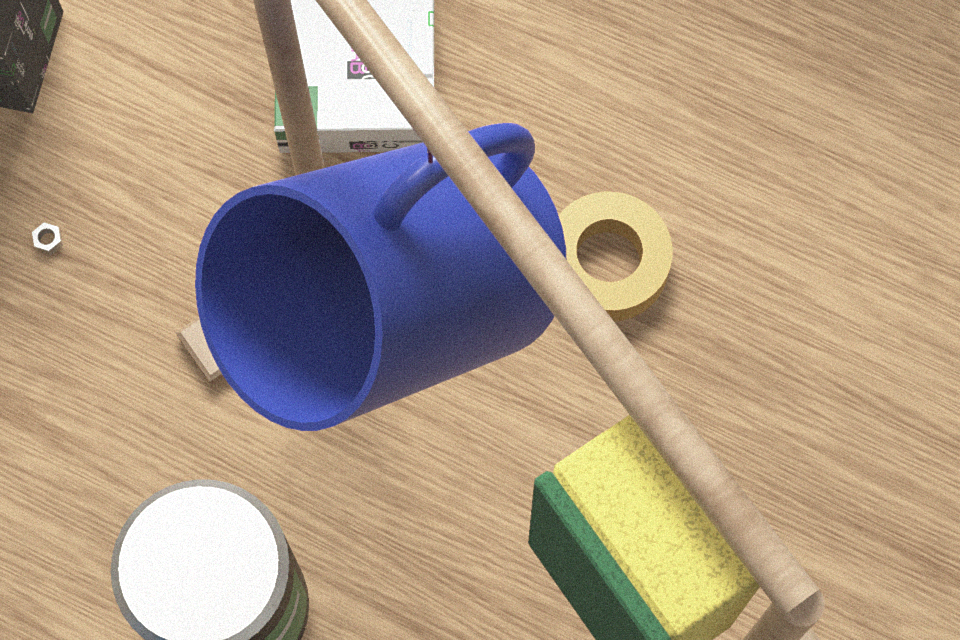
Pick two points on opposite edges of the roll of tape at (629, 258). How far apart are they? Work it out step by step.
Physical size ≈ 6.1 cm
Edges: (582, 197), (658, 296)
Size in the image = √((658 − 582)² + (296 − 197)²) = 125 px
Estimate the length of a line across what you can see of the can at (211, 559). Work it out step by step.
Physical size ≈ 7.5 cm
Edges: (112, 559), (295, 559)
Size in the image = 295 − 112 = 183 px
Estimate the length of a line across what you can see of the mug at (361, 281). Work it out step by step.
Physical size ≈ 8.0 cm
Edges: (316, 171), (407, 395)
Size in the image = √((407 − 316)² + (395 − 171)²) = 242 px
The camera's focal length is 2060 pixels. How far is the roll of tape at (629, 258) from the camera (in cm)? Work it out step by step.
Distance from the camera = focal length × physical size ÷ size in the image = 2060 × 6.1 ÷ 125 = 100.5 cm
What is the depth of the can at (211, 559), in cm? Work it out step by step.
Distance from the camera = focal length × physical size ÷ size in the image = 2060 × 7.5 ÷ 183 = 84.4 cm
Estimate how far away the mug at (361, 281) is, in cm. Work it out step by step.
Distance from the camera = focal length × physical size ÷ size in the image = 2060 × 8.0 ÷ 242 = 68.1 cm
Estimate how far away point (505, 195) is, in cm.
59.7
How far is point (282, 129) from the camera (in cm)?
99.4
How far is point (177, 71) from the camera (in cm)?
103.5
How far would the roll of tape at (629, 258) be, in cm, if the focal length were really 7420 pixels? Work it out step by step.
Distance from the camera = focal length × physical size ÷ size in the image = 7420 × 6.1 ÷ 125 = 362.1 cm
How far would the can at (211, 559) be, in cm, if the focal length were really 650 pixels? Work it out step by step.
Distance from the camera = focal length × physical size ÷ size in the image = 650 × 7.5 ÷ 183 = 26.6 cm
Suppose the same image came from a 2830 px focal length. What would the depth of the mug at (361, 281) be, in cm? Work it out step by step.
Distance from the camera = focal length × physical size ÷ size in the image = 2830 × 8.0 ÷ 242 = 93.6 cm
